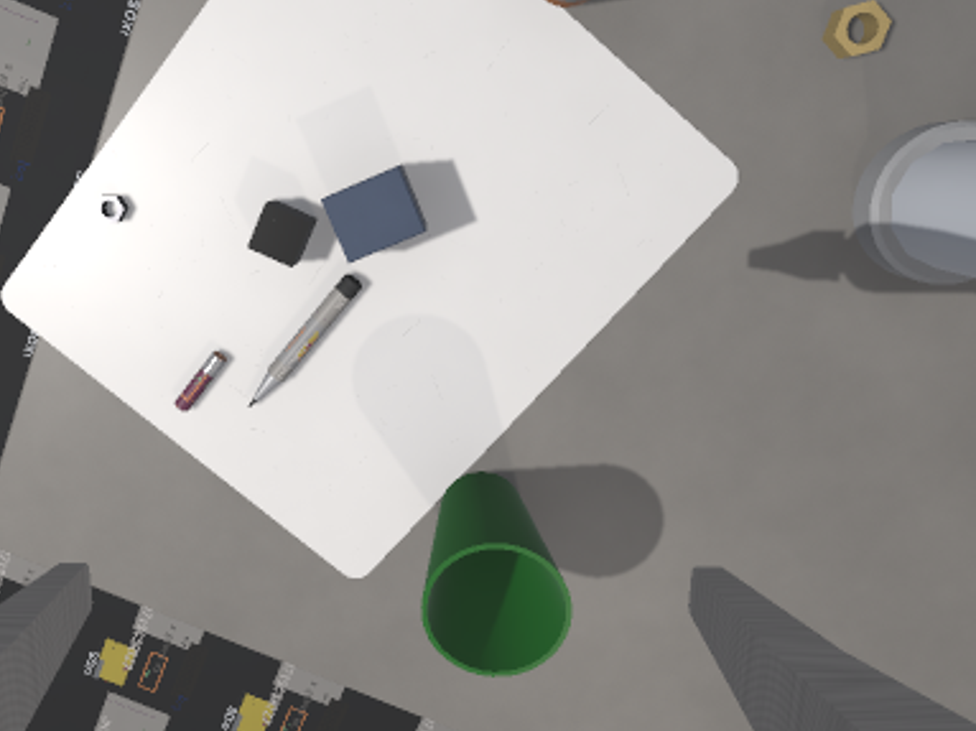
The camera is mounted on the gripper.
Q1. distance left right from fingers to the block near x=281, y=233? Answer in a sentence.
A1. Compared with the fingertips, the block near x=281, y=233 sits off to the side by 6.2 centimetres left.

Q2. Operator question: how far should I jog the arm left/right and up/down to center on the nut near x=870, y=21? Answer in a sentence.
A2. In the wrist camera view, aligning the jaws with the nut near x=870, y=21 takes a move of 26.1 centimetres right and 14.2 centimetres up.

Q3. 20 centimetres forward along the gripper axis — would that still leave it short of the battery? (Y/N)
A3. Y

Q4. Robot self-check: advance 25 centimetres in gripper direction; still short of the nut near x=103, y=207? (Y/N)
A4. Y

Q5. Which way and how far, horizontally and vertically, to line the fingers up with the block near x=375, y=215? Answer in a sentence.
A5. For the TCP to aim directly at the block near x=375, y=215, the required in-plane correction is 0.8 centimetres left and 3.9 centimetres up.

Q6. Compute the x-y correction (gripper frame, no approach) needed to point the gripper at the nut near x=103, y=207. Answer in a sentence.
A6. The gripper is lined up with the nut near x=103, y=207 once it moves 17.5 centimetres left and 4.0 centimetres up.

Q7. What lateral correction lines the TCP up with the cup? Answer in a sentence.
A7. With respect to the gripper tips, the lateral displacement of the cup is 6.3 centimetres right.

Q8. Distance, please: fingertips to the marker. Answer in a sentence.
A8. Right now, the marker is 33.9 centimetres from the gripper tips.

